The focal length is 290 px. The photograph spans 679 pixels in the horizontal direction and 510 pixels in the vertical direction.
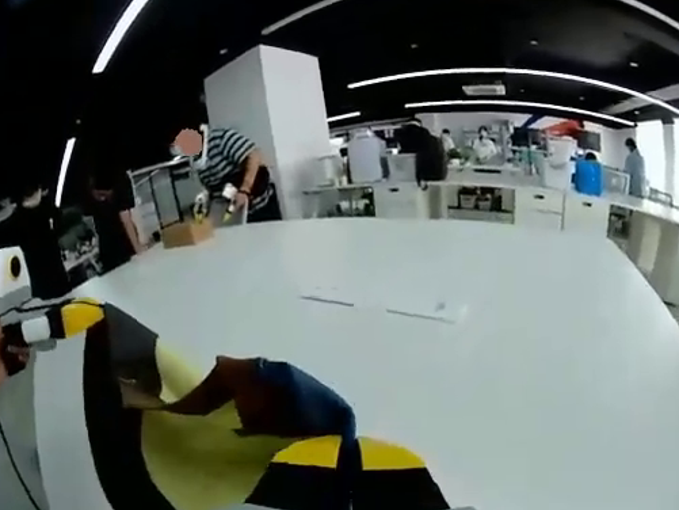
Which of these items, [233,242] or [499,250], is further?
[233,242]

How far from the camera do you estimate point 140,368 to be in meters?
0.168

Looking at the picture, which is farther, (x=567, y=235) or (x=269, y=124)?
(x=269, y=124)

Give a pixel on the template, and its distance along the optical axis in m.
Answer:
(386, 308), 0.451 m

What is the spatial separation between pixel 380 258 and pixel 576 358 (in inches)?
18.81

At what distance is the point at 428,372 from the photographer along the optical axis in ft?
0.981

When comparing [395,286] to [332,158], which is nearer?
[395,286]

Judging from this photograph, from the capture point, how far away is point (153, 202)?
195.60 inches

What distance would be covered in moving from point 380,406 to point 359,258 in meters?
0.451

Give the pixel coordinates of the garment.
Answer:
(203, 445)

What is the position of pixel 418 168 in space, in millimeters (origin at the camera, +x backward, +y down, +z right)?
(-2230, -721, 633)

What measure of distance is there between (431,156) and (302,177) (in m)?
1.506

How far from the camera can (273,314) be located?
0.492 meters

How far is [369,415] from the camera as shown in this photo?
0.832ft

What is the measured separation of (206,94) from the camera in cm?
305.4

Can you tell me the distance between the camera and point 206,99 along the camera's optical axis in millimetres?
3094

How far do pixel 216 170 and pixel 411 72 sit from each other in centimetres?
480.1

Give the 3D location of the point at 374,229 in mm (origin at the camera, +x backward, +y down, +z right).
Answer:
(-915, -81, 112)

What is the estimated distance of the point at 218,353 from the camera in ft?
1.293
